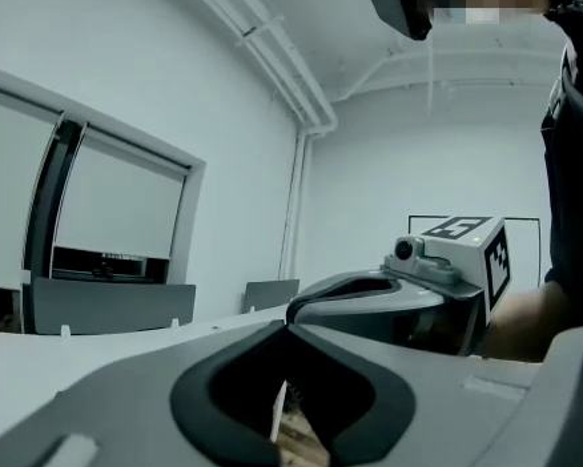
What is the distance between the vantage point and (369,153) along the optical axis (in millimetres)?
2124

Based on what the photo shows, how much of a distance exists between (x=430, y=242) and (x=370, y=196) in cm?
204.7

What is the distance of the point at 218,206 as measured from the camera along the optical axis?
1.352 m

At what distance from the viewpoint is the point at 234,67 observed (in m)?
1.351

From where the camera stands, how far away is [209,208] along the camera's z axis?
1.282 meters

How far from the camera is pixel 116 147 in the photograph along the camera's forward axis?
85.4 cm

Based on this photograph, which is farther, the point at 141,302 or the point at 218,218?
the point at 218,218

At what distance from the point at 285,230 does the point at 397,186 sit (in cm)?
127.1

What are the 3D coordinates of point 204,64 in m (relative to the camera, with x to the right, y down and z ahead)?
(-0.625, -1.226, 1.104)

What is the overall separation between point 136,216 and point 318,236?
1732 millimetres

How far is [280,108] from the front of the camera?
194.1 centimetres

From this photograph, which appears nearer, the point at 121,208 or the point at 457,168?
the point at 121,208

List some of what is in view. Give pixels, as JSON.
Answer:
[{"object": "white curved bench", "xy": [5, 375]}]

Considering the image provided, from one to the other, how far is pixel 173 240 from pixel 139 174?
48.0 centimetres

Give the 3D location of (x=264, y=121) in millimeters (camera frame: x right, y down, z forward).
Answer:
(-255, -1066, 1738)

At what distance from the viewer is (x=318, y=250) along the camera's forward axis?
2.193m

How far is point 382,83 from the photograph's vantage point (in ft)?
6.195

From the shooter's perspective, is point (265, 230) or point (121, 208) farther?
point (265, 230)
